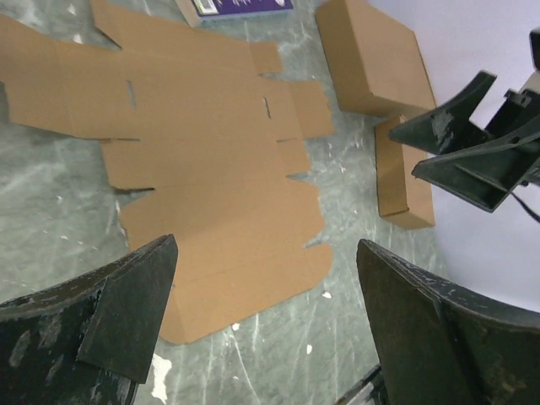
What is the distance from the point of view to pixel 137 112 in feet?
1.026

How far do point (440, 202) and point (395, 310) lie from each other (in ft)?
2.249

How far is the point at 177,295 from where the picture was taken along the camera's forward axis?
29.6 centimetres

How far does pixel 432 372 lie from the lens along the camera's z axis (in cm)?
8.0

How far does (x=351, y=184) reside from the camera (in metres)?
0.515

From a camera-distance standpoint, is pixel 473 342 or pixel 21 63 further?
pixel 21 63

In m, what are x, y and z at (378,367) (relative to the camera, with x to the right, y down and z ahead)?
(0.151, 0.226, 0.454)

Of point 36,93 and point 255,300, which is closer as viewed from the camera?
point 36,93

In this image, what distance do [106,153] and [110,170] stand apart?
15mm

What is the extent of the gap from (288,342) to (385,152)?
0.368m

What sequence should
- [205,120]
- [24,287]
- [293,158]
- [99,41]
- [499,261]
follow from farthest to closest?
[499,261] > [293,158] > [205,120] > [99,41] > [24,287]

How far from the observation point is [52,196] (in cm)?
25.1

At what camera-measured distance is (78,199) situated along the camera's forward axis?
10.33 inches

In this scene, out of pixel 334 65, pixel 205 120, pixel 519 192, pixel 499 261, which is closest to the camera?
pixel 205 120

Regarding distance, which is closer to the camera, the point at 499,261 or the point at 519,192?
the point at 519,192

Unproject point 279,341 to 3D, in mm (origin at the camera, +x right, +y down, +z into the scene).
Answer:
(11, 148, 357)

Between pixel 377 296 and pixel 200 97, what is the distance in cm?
31.3

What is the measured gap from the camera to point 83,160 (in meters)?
0.272

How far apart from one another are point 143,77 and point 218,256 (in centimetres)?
19.3

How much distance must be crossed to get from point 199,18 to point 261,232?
0.821ft

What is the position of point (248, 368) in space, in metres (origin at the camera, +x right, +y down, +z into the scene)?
(-0.020, 0.162, 0.325)

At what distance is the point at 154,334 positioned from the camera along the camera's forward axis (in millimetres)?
124

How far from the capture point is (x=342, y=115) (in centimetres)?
54.6
